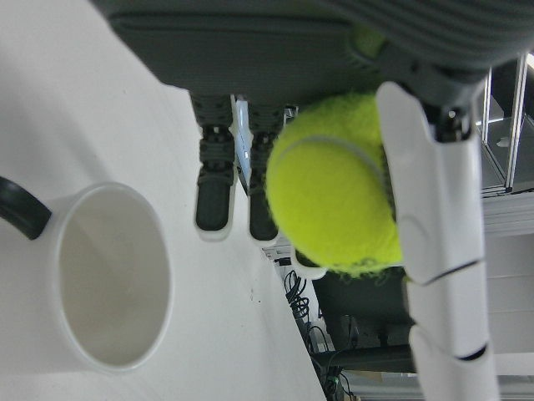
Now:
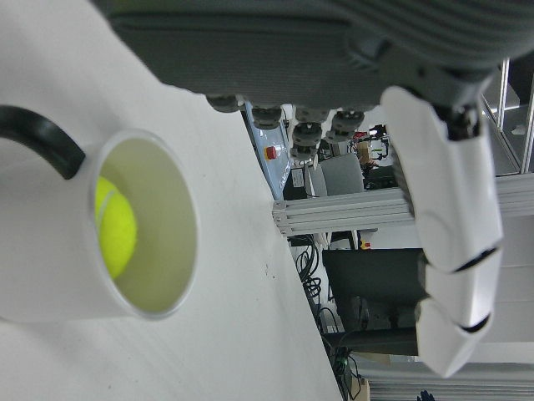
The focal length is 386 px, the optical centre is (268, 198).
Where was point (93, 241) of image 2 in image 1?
[56, 302]
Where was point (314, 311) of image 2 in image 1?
[304, 330]
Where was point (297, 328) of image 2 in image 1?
[285, 352]
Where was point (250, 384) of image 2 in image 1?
out of view
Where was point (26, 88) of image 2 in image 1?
out of view
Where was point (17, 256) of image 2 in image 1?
out of view
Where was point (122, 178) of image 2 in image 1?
[94, 224]
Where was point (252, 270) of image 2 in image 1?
[236, 296]
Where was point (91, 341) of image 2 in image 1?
[65, 387]
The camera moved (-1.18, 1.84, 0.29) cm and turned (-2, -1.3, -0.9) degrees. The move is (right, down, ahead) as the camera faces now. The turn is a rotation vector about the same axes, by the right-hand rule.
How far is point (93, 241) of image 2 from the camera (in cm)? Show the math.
In image 1: (56, 302)
Lens distortion: small
With the camera's turn undone = (56, 302) rotated by (2, 1.3, 0.9) degrees = (68, 283)
Shift in y = 283 − 241 = 42 px
Pixels from centre = 283 − 198 = 85 px
Depth = (focal length × move down − pixels from centre × move ahead) / shift = (386 × 1.84 − 85 × 0.29) / 42 = (710.24 − 24.65) / 42 = 685.59 / 42 = 16.3 cm
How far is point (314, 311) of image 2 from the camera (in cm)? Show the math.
In image 1: (304, 330)
Lens distortion: small
With the camera's turn undone = (304, 330) rotated by (2, 1.3, 0.9) degrees = (310, 316)
Shift in y = 316 − 311 = 5 px, too small to triangulate
Depth by eye ≈ 107.2 cm
